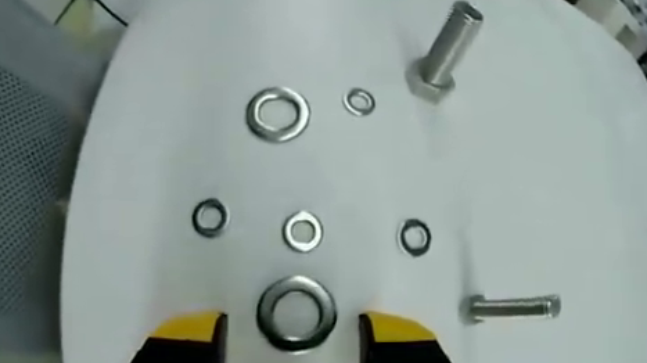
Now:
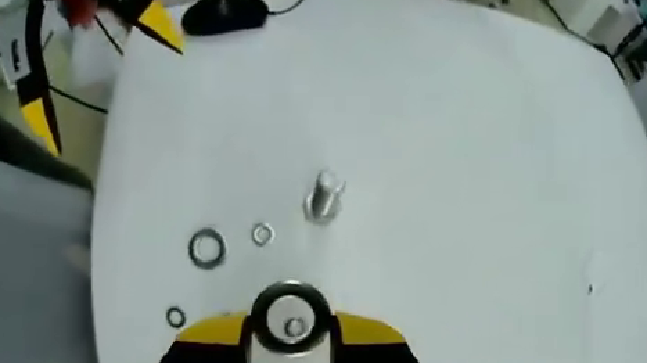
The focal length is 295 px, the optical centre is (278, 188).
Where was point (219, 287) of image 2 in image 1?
[291, 174]
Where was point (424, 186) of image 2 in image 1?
[519, 96]
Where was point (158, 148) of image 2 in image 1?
[208, 18]
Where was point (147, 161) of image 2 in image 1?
[191, 29]
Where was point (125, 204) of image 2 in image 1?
[151, 71]
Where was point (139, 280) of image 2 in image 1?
[153, 166]
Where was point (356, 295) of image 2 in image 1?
[480, 201]
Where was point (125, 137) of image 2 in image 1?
[164, 12]
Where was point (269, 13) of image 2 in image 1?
out of view
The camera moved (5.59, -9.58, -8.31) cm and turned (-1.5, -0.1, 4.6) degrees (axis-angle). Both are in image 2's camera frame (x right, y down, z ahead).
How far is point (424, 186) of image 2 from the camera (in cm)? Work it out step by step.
In image 1: (519, 96)
Lens distortion: too large to triangulate
Estimated depth ≈ 25.7 cm
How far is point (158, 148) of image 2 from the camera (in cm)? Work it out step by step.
In image 1: (208, 18)
Lens distortion: too large to triangulate
Estimated depth ≈ 28.2 cm
